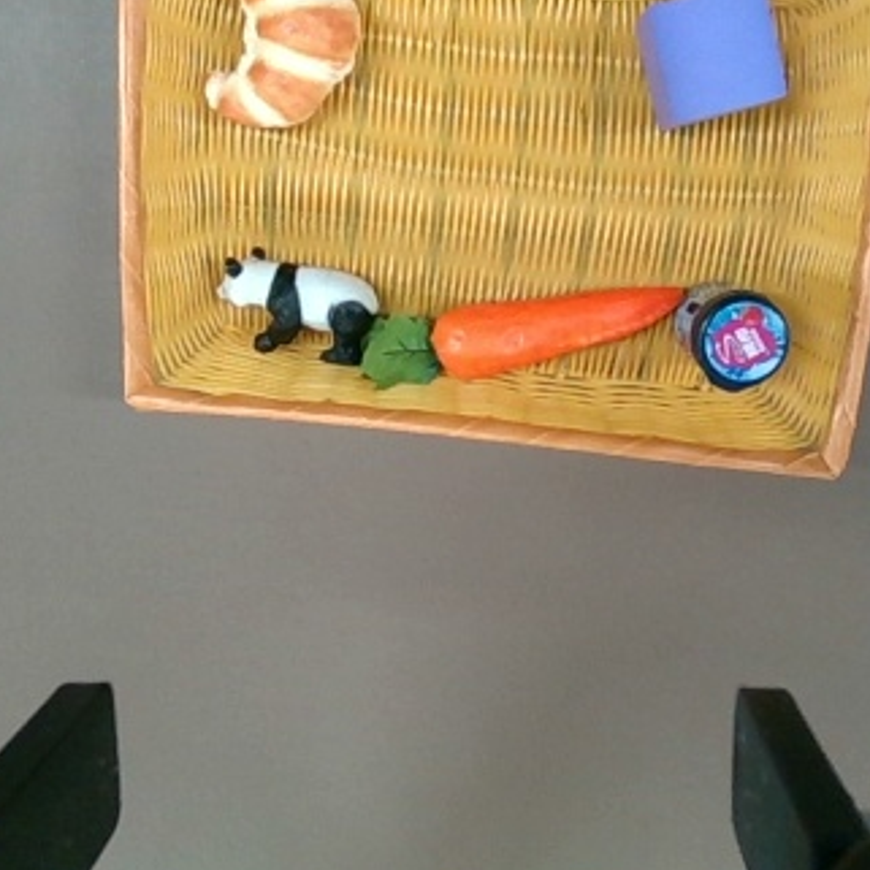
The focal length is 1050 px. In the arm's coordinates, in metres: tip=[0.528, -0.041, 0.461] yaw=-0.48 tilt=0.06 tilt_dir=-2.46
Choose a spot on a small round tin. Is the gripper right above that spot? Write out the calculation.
Small round tin: pixel (733, 329)
Going straight down, the gripper lands at: (492, 351)
Gap right in the picture ≈ 0.123 m
Gap up in the picture ≈ 0.017 m
Picture right, in the arm's axes = (cos(yaw), sin(yaw)) = (cos(-0.48), sin(-0.48)) = (0.887, -0.462)
Picture up, in the arm's axes = (-sin(yaw), cos(yaw)) = (0.462, 0.887)
Move = gap right × picture right + gap up × picture up = 0.123 × (0.887, -0.462) + 0.017 × (0.462, 0.887) = (0.117, -0.042) m
Goal = tip + move = (0.528, -0.041) + (0.117, -0.042) = (0.645, -0.083) m
Distance to move = √(0.117² + (-0.042)²) = 0.124 m
Lined up (within 0.02 m)? 0.124 ≥ 0.02, so no
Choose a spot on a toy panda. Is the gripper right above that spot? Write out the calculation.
Toy panda: pixel (334, 302)
Going straight down, the gripper lands at: (492, 351)
Gap right in the picture ≈ -0.087 m
Gap up in the picture ≈ 0.029 m
Picture right, in the arm's axes = (cos(yaw), sin(yaw)) = (cos(-0.48), sin(-0.48)) = (0.887, -0.462)
Picture up, in the arm's axes = (-sin(yaw), cos(yaw)) = (0.462, 0.887)
Move = gap right × picture right + gap up × picture up = -0.087 × (0.887, -0.462) + 0.029 × (0.462, 0.887) = (-0.064, 0.066) m
Goal = tip + move = (0.528, -0.041) + (-0.064, 0.066) = (0.464, 0.025) m
Distance to move = √((-0.064)² + 0.066²) = 0.092 m
Lined up (within 0.02 m)? 0.092 ≥ 0.02, so no
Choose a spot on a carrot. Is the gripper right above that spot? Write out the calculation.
Carrot: pixel (510, 334)
Going straight down, the gripper lands at: (492, 351)
Gap right in the picture ≈ 0.010 m
Gap up in the picture ≈ 0.009 m
Picture right, in the arm's axes = (cos(yaw), sin(yaw)) = (cos(-0.48), sin(-0.48)) = (0.887, -0.462)
Picture up, in the arm's axes = (-sin(yaw), cos(yaw)) = (0.462, 0.887)
Move = gap right × picture right + gap up × picture up = 0.010 × (0.887, -0.462) + 0.009 × (0.462, 0.887) = (0.013, 0.003) m
Goal = tip + move = (0.528, -0.041) + (0.013, 0.003) = (0.541, -0.038) m
Distance to move = √(0.013² + 0.003²) = 0.013 m
Lined up (within 0.02 m)? 0.013 < 0.02, so yes
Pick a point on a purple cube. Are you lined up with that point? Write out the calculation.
Purple cube: pixel (708, 44)
Going straight down, the gripper lands at: (492, 351)
Gap right in the picture ≈ 0.113 m
Gap up in the picture ≈ 0.158 m
Picture right, in the arm's axes = (cos(yaw), sin(yaw)) = (cos(-0.48), sin(-0.48)) = (0.887, -0.462)
Picture up, in the arm's axes = (-sin(yaw), cos(yaw)) = (0.462, 0.887)
Move = gap right × picture right + gap up × picture up = 0.113 × (0.887, -0.462) + 0.158 × (0.462, 0.887) = (0.173, 0.088) m
Goal = tip + move = (0.528, -0.041) + (0.173, 0.088) = (0.701, 0.047) m
Distance to move = √(0.173² + 0.088²) = 0.194 m
Lined up (within 0.02 m)? 0.194 ≥ 0.02, so no
